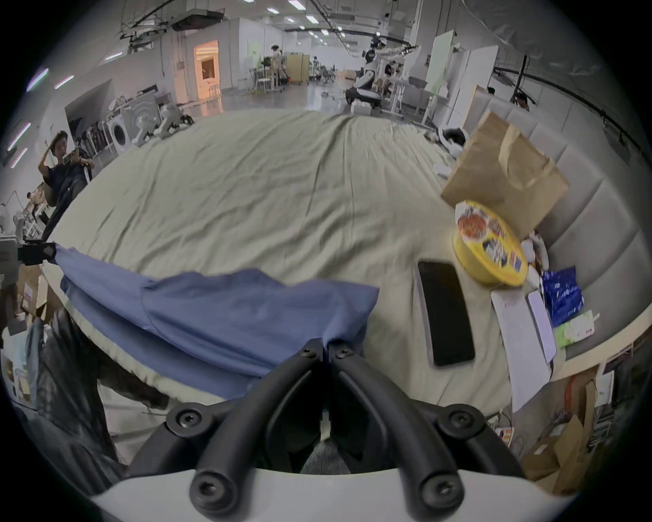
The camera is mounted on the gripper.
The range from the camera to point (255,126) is 23.1 inches.
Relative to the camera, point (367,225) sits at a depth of 12.4 inches.
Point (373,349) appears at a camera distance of 8.1 inches.
